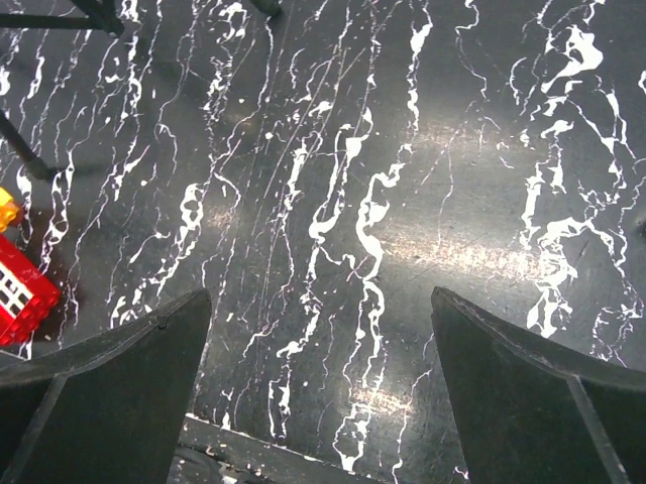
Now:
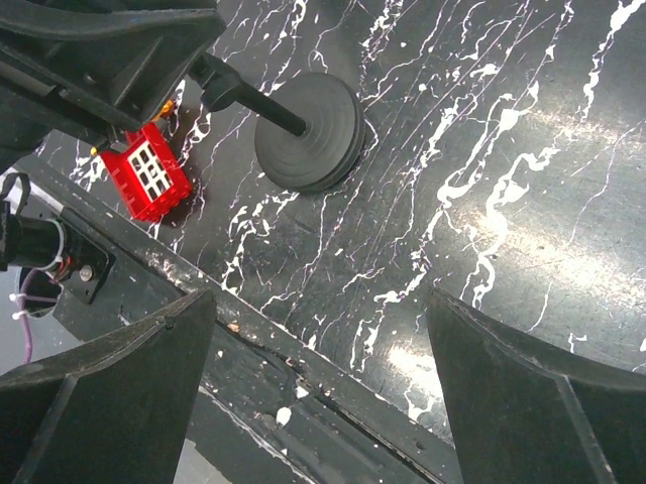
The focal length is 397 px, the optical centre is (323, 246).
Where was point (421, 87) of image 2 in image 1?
[268, 135]
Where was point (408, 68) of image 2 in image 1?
[251, 120]
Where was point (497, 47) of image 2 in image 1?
[325, 86]
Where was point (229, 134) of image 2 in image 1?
[90, 226]
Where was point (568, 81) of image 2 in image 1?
[393, 101]
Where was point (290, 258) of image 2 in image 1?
hidden
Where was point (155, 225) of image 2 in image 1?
[27, 345]
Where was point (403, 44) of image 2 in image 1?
[241, 101]
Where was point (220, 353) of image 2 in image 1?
hidden
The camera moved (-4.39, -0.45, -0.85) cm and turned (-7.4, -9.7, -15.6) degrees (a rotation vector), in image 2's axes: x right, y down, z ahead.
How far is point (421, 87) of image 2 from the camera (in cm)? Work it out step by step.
Match in image 1: (268, 135)
Lens distortion: small
With the camera's turn undone = (268, 135) rotated by (7.4, 9.7, 15.6) degrees = (374, 76)
Parallax in x = 374 − 421 = -47 px
Pixels from centre = 374 − 323 = 51 px
Depth = (focal length × move right − pixels from centre × move ahead) / parallax = (397 × (-4.39) − 51 × (-0.85)) / (-47) = (-1742.83 − (-43.35)) / (-47) = -1699.48 / (-47) = 36.2 cm
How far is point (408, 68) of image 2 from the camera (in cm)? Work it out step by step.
Match in image 1: (251, 120)
Lens distortion: small
With the camera's turn undone = (251, 120) rotated by (7.4, 9.7, 15.6) degrees = (361, 56)
Parallax in x = 361 − 408 = -47 px
Pixels from centre = 361 − 323 = 38 px
Depth = (focal length × move right − pixels from centre × move ahead) / parallax = (397 × (-4.39) − 38 × (-0.85)) / (-47) = (-1742.83 − (-32.3)) / (-47) = -1710.53 / (-47) = 36.4 cm
